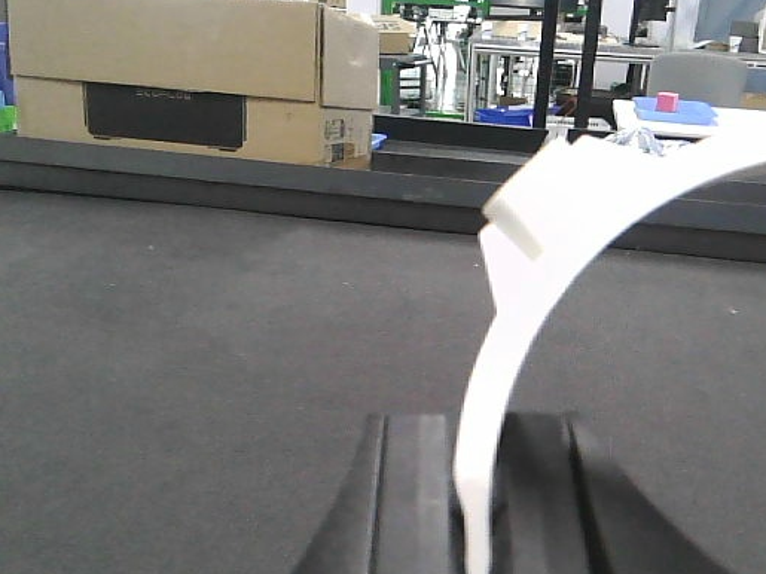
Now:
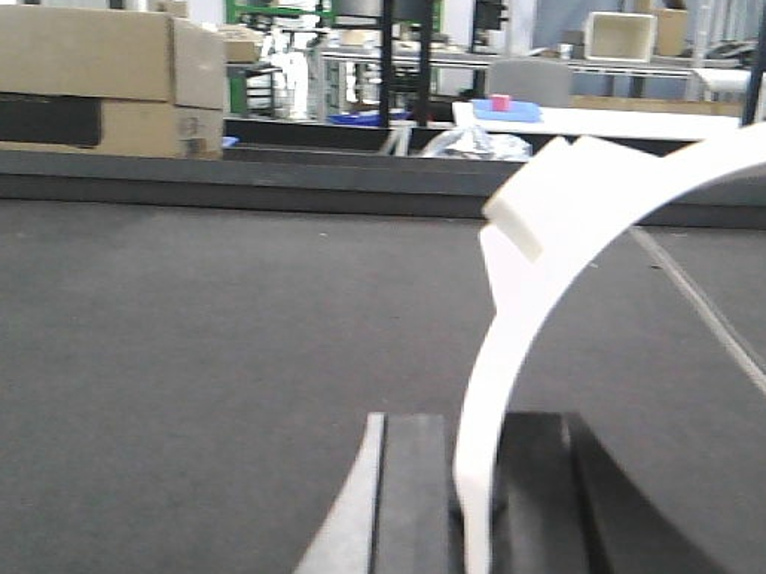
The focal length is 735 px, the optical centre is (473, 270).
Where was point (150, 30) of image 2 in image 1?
[300, 21]
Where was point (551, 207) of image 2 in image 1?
moved
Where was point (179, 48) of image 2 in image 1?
[328, 41]
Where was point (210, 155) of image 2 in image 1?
[357, 161]
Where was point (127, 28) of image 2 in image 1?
[275, 19]
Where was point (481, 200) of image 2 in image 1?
[659, 228]
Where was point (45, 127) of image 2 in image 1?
[189, 126]
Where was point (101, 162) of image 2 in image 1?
[244, 168]
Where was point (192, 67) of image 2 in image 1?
[342, 63]
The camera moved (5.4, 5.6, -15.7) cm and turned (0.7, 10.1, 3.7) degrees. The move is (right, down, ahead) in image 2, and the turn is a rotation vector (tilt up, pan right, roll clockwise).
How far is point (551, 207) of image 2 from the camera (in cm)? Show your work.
In image 1: it moved, so can't triangulate
Estimated depth ≈ 13.9 cm
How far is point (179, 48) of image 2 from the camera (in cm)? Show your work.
In image 1: (328, 41)
Lens distortion: small
Without the rotation = (328, 41) rotated by (-0.7, -10.1, -3.7) degrees = (173, 53)
Disparity in x = 173 - 179 = -6 px, too small to triangulate
Estimated depth ≈ 111.5 cm
